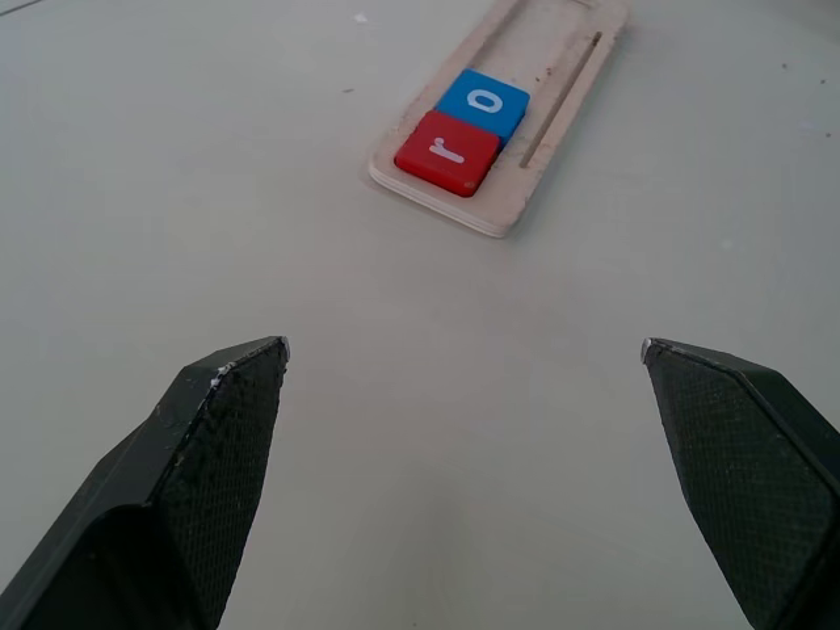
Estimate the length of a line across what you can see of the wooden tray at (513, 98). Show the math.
Physical size ≈ 5.9 cm
Opposite edges: (445, 62), (567, 128)
Size in pixels = √((567 - 445)² + (128 - 62)²) = 139 px
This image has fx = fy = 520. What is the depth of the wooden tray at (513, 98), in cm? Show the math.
Depth = focal length × physical size / size in pixels = 520 × 5.9 / 139 = 22.1 cm
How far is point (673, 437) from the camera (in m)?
0.091
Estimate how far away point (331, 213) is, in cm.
17.7
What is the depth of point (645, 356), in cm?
10.1
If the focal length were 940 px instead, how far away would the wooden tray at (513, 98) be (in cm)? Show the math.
Depth = focal length × physical size / size in pixels = 940 × 5.9 / 139 = 39.9 cm
